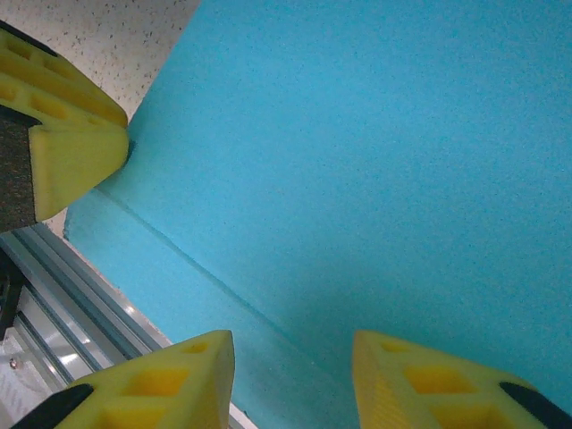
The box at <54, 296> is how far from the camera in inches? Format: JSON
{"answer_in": 10.7}
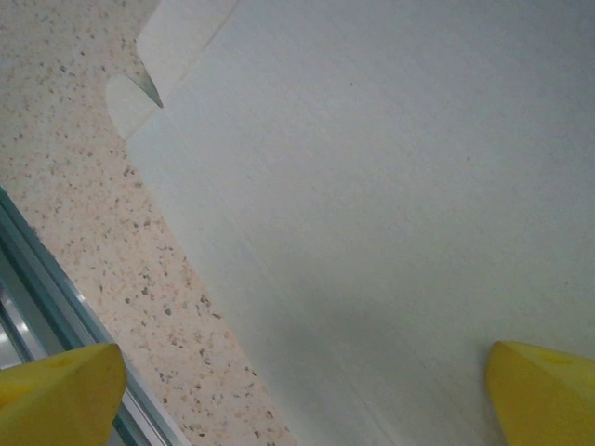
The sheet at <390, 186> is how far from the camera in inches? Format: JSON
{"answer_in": 4.5}
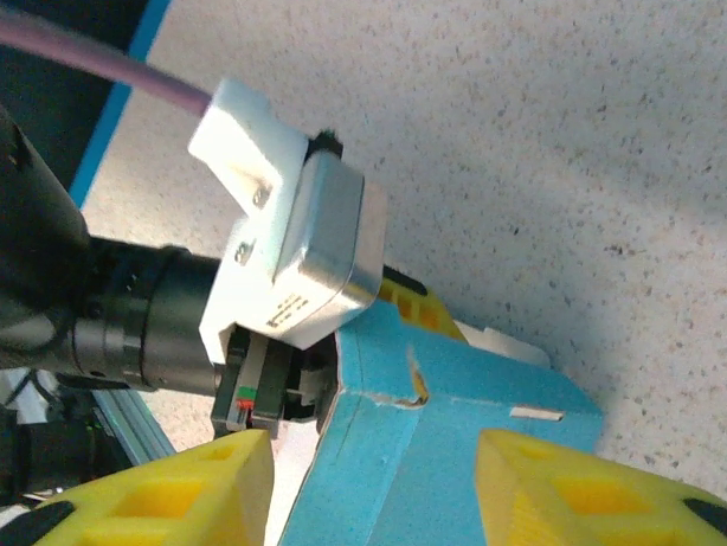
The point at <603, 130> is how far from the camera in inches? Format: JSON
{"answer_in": 9.7}
